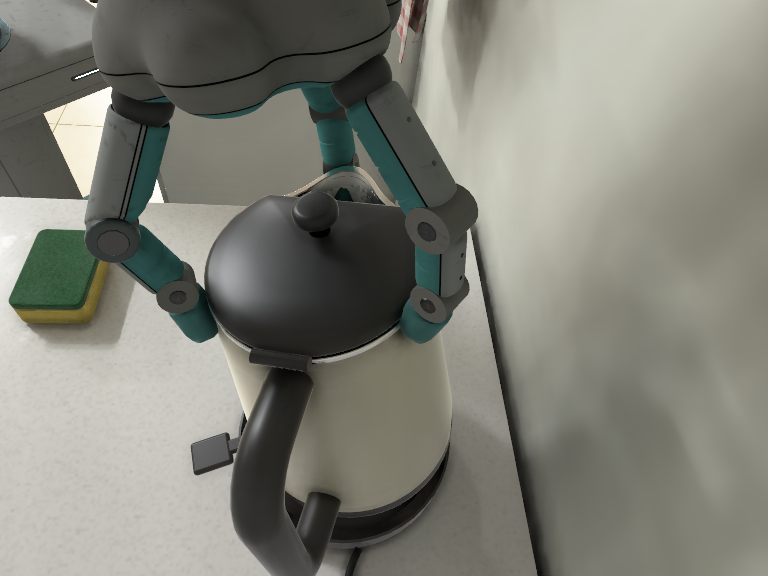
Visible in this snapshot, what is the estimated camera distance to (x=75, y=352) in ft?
1.664

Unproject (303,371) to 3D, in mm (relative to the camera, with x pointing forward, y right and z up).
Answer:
(262, -39, -40)

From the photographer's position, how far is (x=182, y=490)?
44.5 centimetres

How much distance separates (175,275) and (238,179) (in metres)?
1.138

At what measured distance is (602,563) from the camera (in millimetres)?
355

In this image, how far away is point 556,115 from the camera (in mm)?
441

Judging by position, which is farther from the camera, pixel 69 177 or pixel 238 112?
pixel 69 177

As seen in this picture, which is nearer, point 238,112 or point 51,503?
point 238,112

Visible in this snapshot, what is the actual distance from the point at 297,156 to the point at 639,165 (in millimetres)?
1056

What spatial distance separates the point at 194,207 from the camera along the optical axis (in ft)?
2.070

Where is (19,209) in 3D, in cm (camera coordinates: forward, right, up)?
(60.2, -40.5, 8.7)

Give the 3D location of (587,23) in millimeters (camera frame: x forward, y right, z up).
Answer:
(392, 147, 191)

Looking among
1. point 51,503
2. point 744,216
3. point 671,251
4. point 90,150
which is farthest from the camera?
point 90,150

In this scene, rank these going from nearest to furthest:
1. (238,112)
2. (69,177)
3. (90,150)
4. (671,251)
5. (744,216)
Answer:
(238,112) → (744,216) → (671,251) → (69,177) → (90,150)

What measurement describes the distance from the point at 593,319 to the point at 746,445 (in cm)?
14.5

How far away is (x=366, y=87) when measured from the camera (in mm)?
192

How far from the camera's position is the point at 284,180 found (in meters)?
1.346

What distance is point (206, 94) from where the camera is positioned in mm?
175

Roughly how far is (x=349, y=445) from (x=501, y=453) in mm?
226

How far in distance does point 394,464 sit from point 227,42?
26.7 cm

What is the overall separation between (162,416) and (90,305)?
0.449ft

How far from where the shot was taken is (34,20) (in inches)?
32.75

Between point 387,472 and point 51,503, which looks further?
point 51,503
